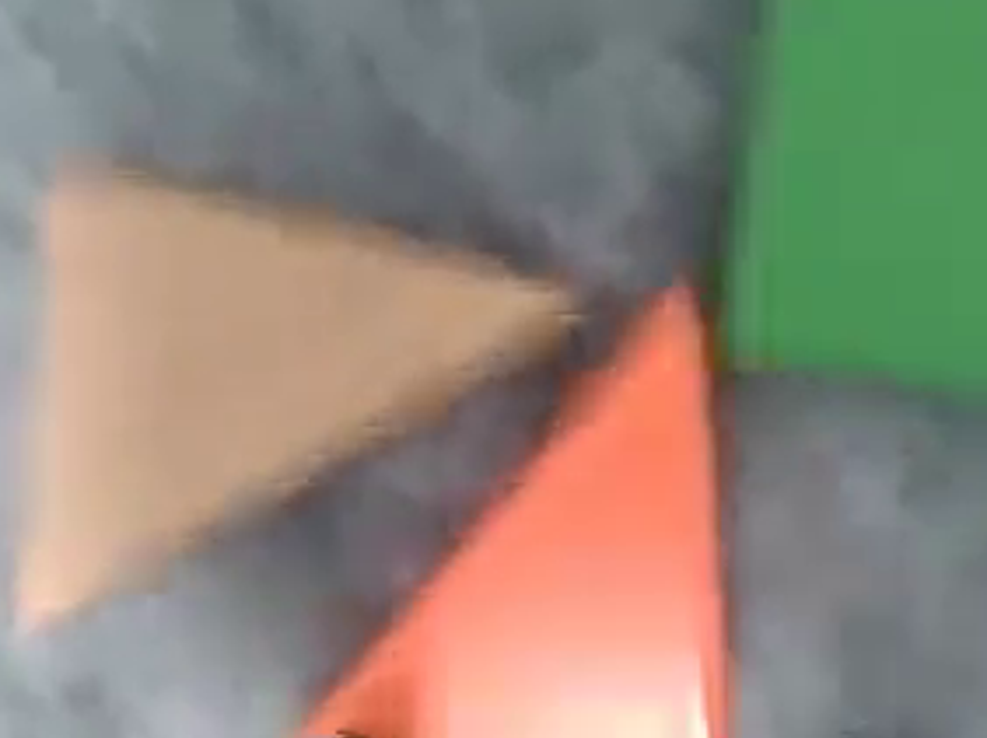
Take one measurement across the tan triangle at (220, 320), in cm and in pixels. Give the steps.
Physical size ≈ 2.5 cm
Endpoints: (138, 177), (310, 477)
Size in pixels = √((310 − 138)² + (477 − 177)²) = 346 px
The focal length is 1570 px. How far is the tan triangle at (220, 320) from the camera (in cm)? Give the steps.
Distance = focal length × physical size ÷ size in pixels = 1570 × 2.5 ÷ 346 = 11.3 cm
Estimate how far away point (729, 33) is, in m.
0.109
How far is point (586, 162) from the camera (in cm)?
11.3
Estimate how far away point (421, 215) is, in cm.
11.5
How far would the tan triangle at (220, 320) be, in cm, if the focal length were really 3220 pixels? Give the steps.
Distance = focal length × physical size ÷ size in pixels = 3220 × 2.5 ÷ 346 = 23.3 cm
